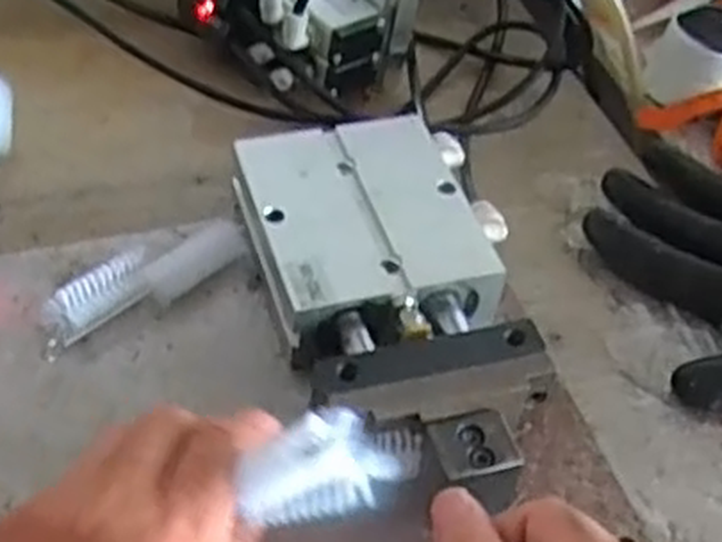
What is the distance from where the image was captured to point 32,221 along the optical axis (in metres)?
0.503

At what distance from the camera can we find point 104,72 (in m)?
0.589

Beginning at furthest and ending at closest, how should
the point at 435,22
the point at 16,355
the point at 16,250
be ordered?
the point at 435,22
the point at 16,250
the point at 16,355

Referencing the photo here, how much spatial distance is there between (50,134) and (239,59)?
0.376 ft

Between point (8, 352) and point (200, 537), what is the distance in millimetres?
172

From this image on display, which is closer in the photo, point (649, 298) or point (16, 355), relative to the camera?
point (16, 355)

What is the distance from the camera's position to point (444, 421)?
38.2 centimetres

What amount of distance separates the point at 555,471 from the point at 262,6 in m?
0.292

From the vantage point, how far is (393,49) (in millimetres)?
579

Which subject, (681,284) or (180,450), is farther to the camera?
(681,284)

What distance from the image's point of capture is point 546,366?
407mm

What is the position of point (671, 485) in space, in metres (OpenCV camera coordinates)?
(0.131, 0.091, 0.434)

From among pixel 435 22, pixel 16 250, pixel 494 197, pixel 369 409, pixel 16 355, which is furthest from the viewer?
pixel 435 22

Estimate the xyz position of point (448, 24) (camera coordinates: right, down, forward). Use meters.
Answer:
(0.057, -0.162, 0.668)

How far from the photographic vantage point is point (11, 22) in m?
0.628

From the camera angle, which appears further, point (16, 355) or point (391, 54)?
point (391, 54)

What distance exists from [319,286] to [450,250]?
0.062 meters

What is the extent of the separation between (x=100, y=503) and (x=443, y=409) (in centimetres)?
13.7

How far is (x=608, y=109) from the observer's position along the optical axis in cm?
61.8

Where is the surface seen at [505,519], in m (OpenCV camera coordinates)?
(0.049, 0.084, 0.344)

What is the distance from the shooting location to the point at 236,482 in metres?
0.320

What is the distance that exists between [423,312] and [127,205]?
0.590ft

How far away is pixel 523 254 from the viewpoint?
1.725ft
